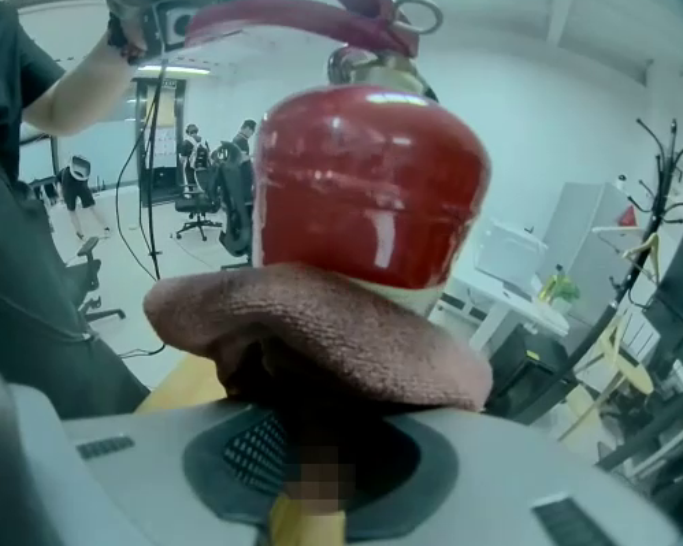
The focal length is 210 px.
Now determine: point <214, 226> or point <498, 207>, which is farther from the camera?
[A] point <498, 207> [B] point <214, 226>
[B]

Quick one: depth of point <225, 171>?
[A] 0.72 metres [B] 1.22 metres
[B]

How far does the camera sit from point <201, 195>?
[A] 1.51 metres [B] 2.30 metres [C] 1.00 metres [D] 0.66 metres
[B]

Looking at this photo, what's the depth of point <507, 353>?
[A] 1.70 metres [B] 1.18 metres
[B]

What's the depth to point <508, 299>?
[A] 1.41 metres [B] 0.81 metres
[B]

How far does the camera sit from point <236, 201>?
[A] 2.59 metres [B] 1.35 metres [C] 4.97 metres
[B]

